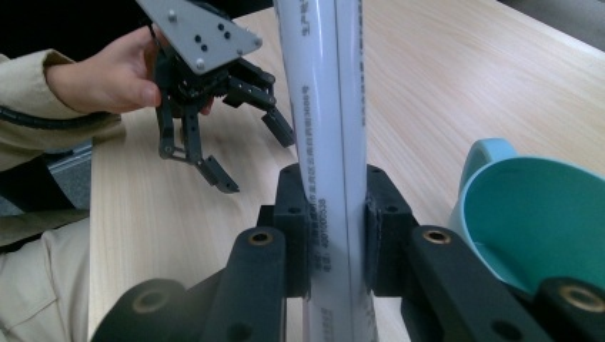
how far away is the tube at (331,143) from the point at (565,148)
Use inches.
12.8 inches.

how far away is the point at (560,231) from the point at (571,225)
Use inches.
0.3 inches.

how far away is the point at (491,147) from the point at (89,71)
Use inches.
12.8 inches.

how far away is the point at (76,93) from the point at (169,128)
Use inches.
4.3 inches.

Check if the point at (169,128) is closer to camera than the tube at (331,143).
No.

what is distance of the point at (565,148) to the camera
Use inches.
11.6 inches.

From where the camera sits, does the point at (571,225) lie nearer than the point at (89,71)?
Yes.

